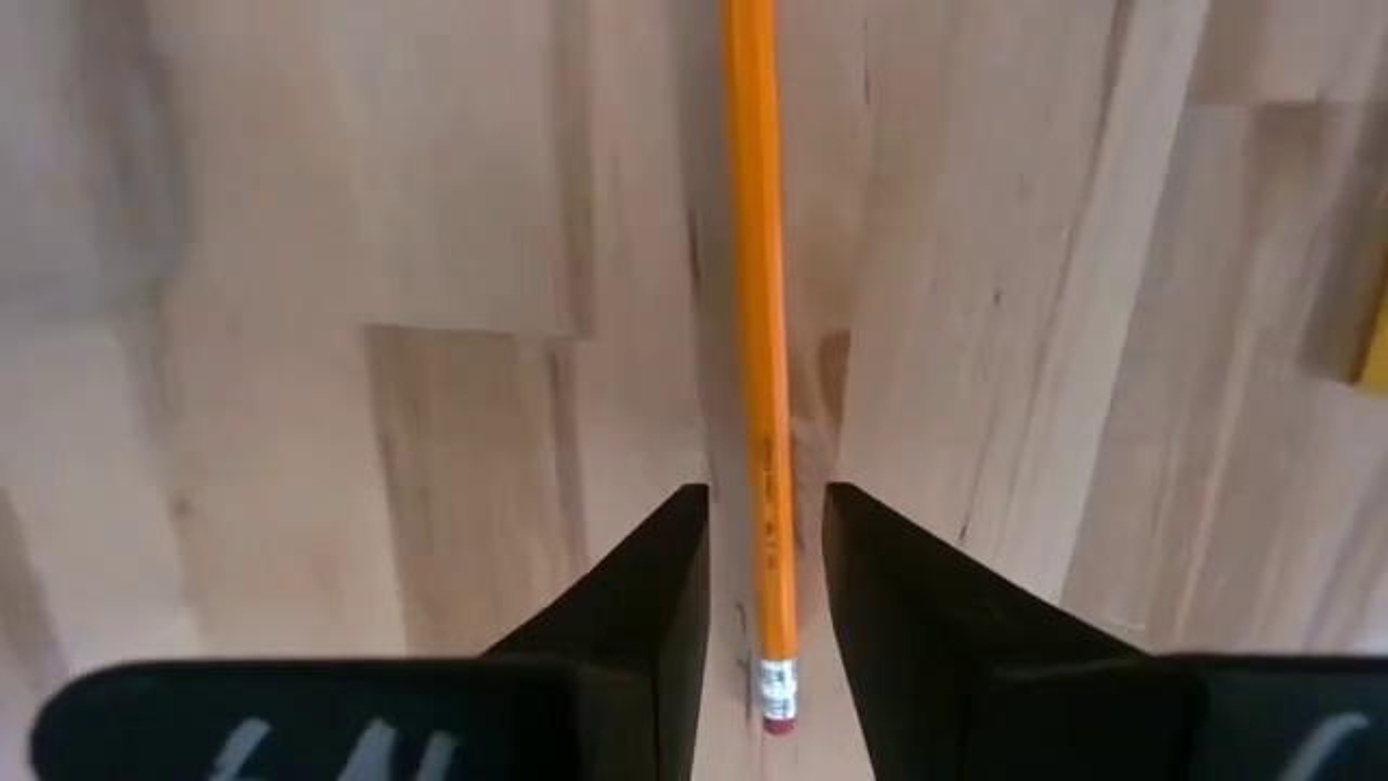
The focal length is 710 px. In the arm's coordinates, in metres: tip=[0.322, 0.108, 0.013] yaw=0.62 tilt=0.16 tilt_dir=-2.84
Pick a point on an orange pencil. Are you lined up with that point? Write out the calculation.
Orange pencil: at (753, 235)
Going straight down, the gripper lands at: (779, 479)
Gap right in the image: about -0.005 m
Gap up in the image: about 0.041 m
Image right, in the arm's axes = (cos(yaw), sin(yaw)) = (cos(0.62), sin(0.62)) = (0.814, 0.581)
Image up, in the arm's axes = (-sin(yaw), cos(yaw)) = (-0.581, 0.814)
Move = gap right * image right + gap up * image up = -0.005 * (0.814, 0.581) + 0.041 * (-0.581, 0.814) = (-0.028, 0.030) m
Goal = tip + move = (0.322, 0.108) + (-0.028, 0.030) = (0.294, 0.138) m
Length of the move = sqrt((-0.028)^2 + 0.030^2) = 0.041 m
Lined up (within 0.02 m)? 0.041 >= 0.02, so no
